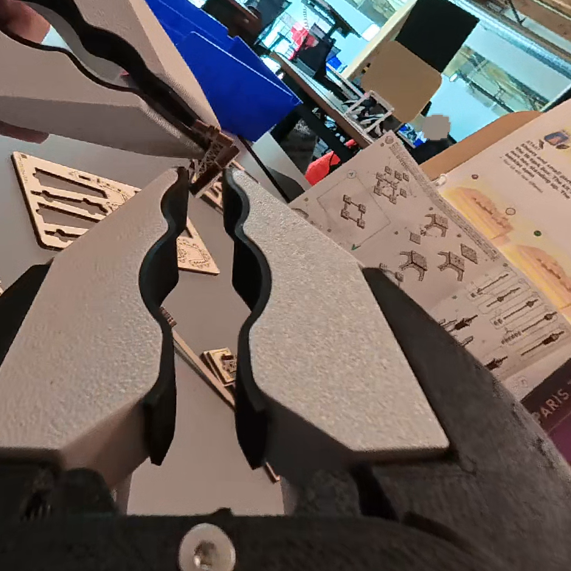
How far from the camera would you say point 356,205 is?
535 millimetres

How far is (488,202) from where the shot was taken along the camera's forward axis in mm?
556

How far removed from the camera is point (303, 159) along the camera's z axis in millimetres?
2904

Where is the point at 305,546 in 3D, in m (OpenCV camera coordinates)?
(0.001, 0.026, 0.056)

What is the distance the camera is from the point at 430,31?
1925 mm

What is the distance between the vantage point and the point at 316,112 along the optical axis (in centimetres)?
232.5

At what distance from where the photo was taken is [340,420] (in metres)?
0.073

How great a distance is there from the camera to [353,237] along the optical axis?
1.767 feet

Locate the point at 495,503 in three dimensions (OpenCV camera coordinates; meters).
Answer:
(0.024, 0.024, 0.067)

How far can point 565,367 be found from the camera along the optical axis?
0.453 m

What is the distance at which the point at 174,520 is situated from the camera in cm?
5.6
